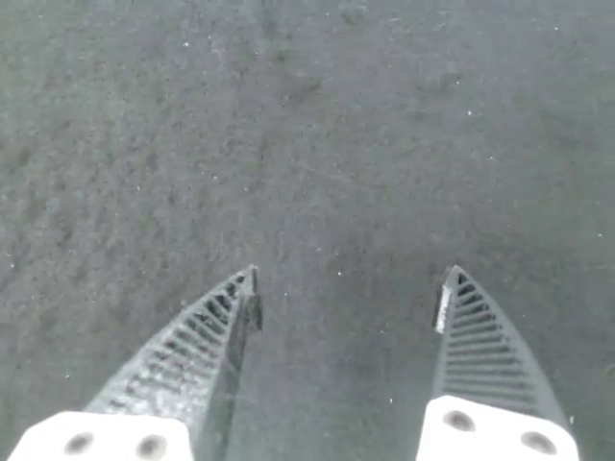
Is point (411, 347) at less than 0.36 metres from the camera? yes
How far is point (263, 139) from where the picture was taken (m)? 0.181 metres or so.
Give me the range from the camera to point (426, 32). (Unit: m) About 0.188 metres from the camera.
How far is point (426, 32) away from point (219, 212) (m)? Around 0.117 metres, point to point.
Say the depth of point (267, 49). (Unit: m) Roughly 0.191 metres.
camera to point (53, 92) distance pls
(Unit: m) Close to 0.194 metres.
